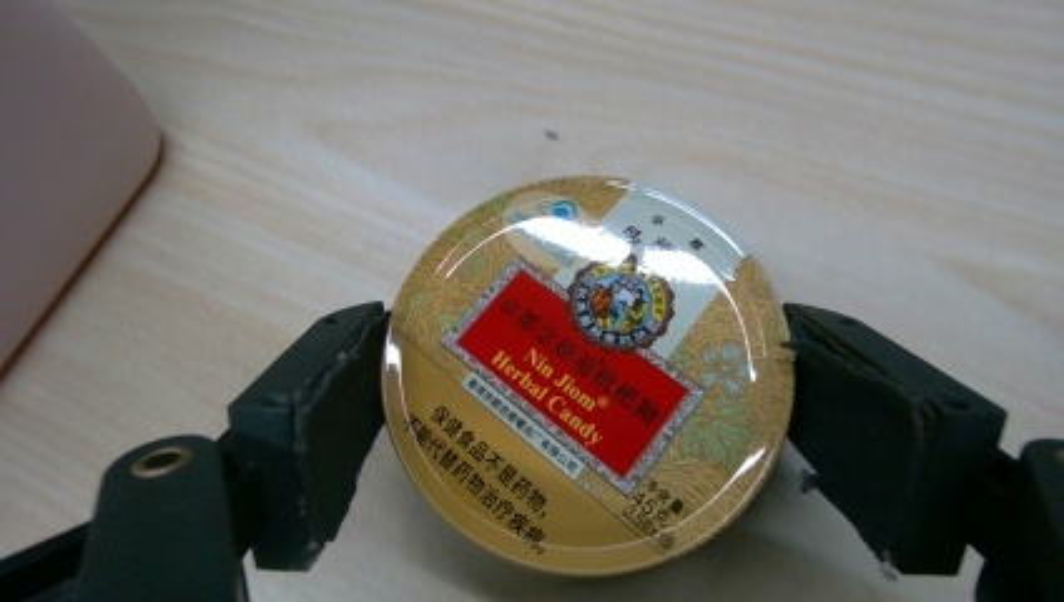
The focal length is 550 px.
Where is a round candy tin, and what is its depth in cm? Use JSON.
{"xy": [588, 372], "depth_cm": 7.8}
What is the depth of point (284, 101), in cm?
15.3
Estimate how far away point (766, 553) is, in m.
0.10
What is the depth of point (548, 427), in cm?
7.6
